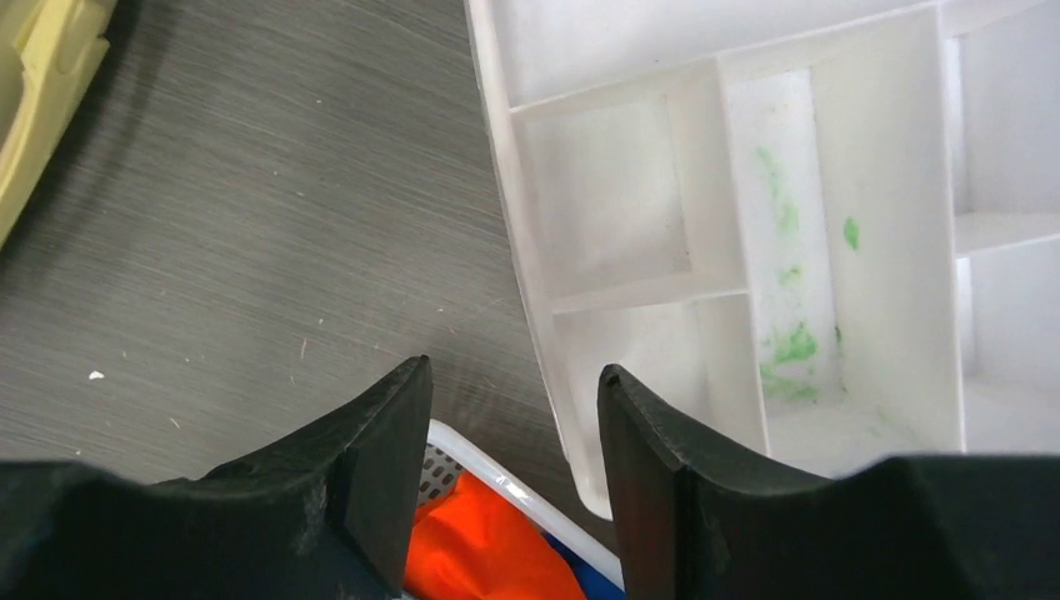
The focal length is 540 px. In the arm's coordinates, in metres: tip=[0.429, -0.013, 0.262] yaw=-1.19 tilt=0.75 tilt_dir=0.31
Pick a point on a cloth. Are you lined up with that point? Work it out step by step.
Cloth: pixel (484, 556)
Where the gripper would land if it went straight down: (495, 288)
Offset right in the picture ≈ -0.010 m
Offset up in the picture ≈ -0.151 m
Picture right, in the arm's axes = (cos(yaw), sin(yaw)) = (cos(-1.19), sin(-1.19)) = (0.372, -0.928)
Picture up, in the arm's axes = (-sin(yaw), cos(yaw)) = (0.928, 0.372)
Move = offset right × picture right + offset up × picture up = -0.010 × (0.372, -0.928) + (-0.151) × (0.928, 0.372) = (-0.144, -0.047) m
Target = tip + move = (0.429, -0.013) + (-0.144, -0.047) = (0.285, -0.060) m
Length of the move = √((-0.144)² + (-0.047)²) = 0.151 m
Lined up (within 0.02 m)? 0.151 ≥ 0.02, so no
